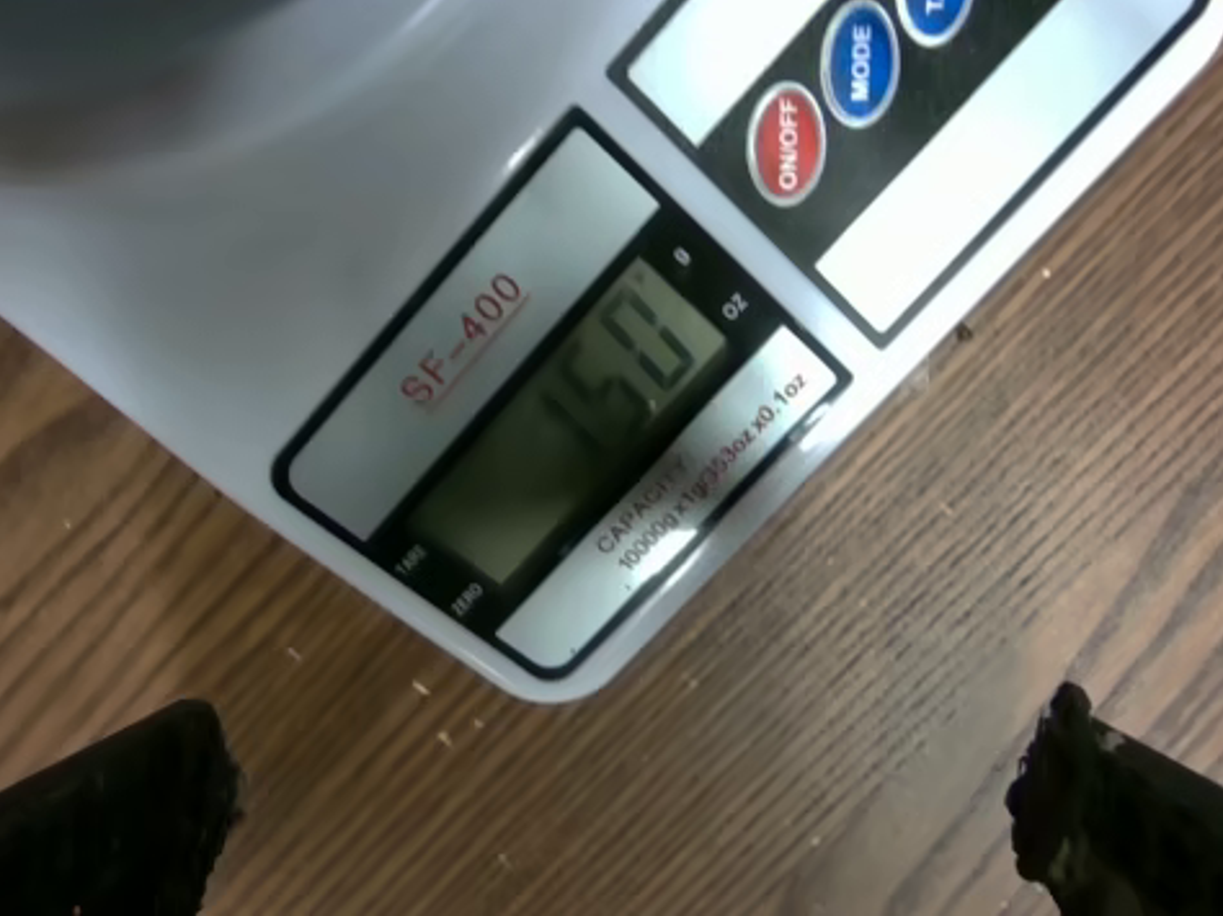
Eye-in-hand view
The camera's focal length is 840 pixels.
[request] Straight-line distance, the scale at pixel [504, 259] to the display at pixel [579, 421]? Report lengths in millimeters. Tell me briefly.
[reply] That's roughly 25 mm.
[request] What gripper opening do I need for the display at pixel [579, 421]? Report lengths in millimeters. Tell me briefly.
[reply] My estimate is 20 mm.
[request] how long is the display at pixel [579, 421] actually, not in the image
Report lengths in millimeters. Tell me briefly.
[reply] It comes to about 50 mm.
